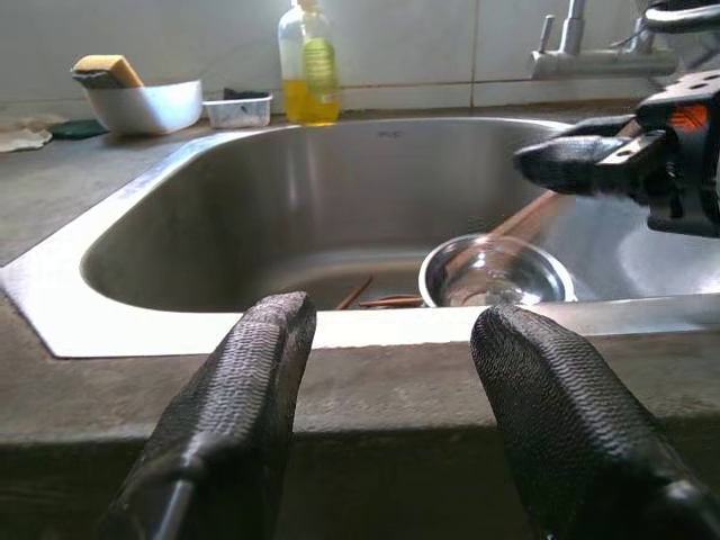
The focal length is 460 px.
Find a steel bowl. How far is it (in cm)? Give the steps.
Location: (474, 269)
Opposite edges: (419, 271), (563, 267)
Apparent size = √((563 - 419)² + (271 - 267)²) = 144 px
Real size ≈ 15.6 cm
Distance from the camera = focal length · real size / apparent size = 460 · 15.6 / 144 = 49.8 cm
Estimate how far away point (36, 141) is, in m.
0.535
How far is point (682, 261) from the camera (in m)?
0.367
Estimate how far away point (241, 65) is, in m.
0.600
